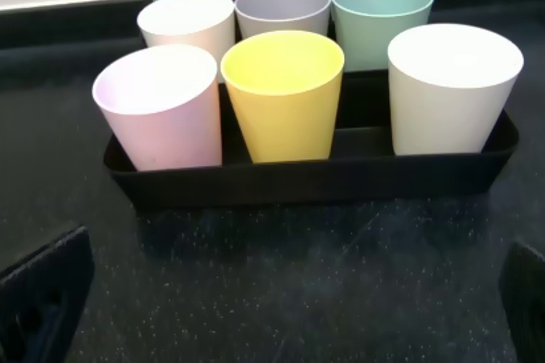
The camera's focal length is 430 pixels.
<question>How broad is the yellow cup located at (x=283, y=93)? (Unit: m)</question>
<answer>0.066</answer>
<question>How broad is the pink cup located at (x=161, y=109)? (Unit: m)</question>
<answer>0.066</answer>
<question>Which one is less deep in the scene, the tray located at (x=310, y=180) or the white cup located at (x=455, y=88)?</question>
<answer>white cup</answer>
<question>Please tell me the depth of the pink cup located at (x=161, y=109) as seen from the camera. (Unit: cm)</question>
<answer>23.4</answer>
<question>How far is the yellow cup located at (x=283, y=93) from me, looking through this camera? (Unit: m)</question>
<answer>0.237</answer>
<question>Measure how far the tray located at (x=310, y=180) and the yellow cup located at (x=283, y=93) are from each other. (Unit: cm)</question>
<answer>6.4</answer>
